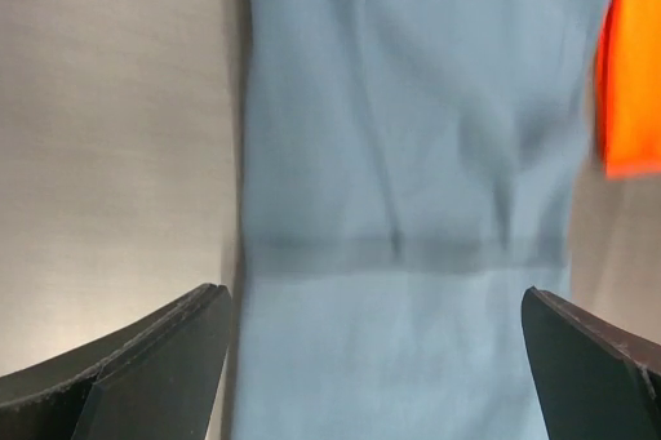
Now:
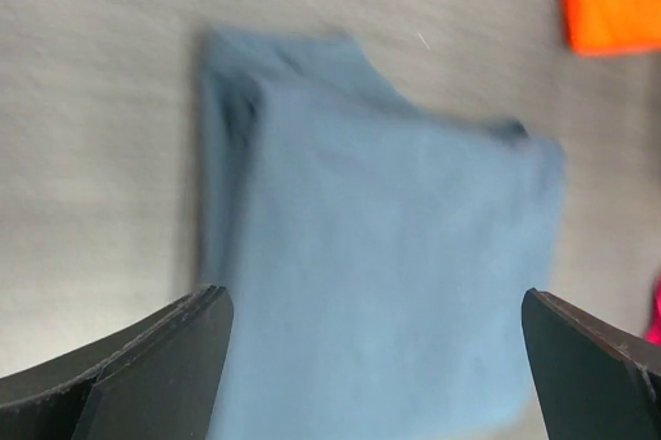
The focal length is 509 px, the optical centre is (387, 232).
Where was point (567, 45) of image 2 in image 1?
[599, 165]
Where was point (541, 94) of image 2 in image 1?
[568, 215]
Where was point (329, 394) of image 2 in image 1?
out of view
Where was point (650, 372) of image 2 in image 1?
on the gripper
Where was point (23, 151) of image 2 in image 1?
[14, 315]
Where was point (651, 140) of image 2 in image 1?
out of view
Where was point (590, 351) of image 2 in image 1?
on the gripper
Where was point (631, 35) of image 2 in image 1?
out of view
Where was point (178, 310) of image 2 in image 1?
on the gripper
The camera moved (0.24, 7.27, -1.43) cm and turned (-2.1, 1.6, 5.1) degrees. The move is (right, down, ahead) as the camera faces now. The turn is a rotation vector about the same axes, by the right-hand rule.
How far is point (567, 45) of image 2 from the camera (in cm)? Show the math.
In image 1: (599, 165)
Lens distortion: small
Corrected for the turn = (599, 165) rotated by (2.1, -1.6, -5.1) degrees = (576, 129)
Parallax in y = 129 - 45 = 84 px
Pixels from centre = 129 - 232 = -103 px
Depth = (focal length * move down - pixels from centre * move ahead) / parallax = (509 * 7.27 - (-103) * (-1.43)) / 84 = (3700.43 - 147.29) / 84 = 3553.14 / 84 = 42.3 cm
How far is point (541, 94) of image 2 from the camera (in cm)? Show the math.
In image 1: (568, 215)
Lens distortion: small
Corrected for the turn = (568, 215) rotated by (2.1, -1.6, -5.1) degrees = (550, 181)
Parallax in y = 181 - 94 = 87 px
Pixels from centre = 181 - 232 = -51 px
Depth = (focal length * move down - pixels from centre * move ahead) / parallax = (509 * 7.27 - (-51) * (-1.43)) / 87 = (3700.43 - 72.93) / 87 = 3627.5 / 87 = 41.7 cm
